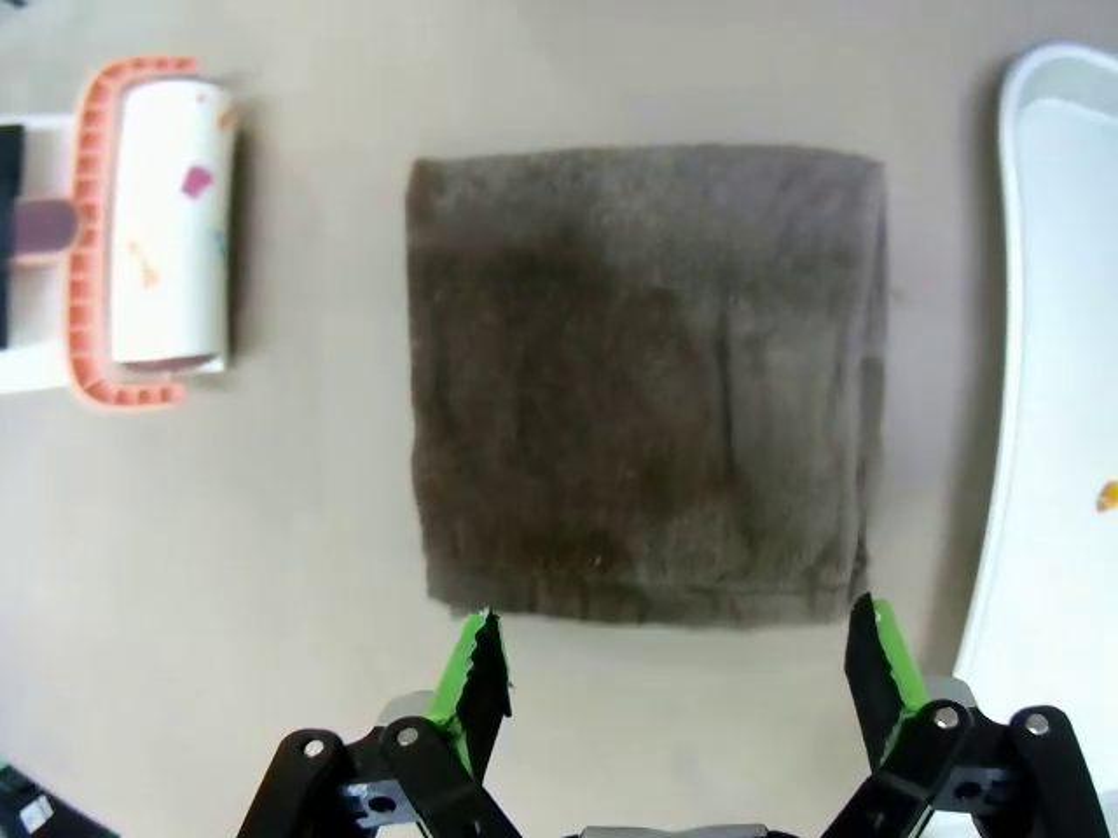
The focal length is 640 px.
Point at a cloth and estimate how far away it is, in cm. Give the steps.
Location: (647, 376)
Edge pixels: (647, 147), (647, 622)
Size in the image = 622 − 147 = 475 px
Actual size ≈ 15.5 cm
Distance = focal length × actual size / size in the image = 640 × 15.5 / 475 = 20.9 cm
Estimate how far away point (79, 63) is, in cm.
23.6
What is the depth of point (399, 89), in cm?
21.1
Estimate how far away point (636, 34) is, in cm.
19.3
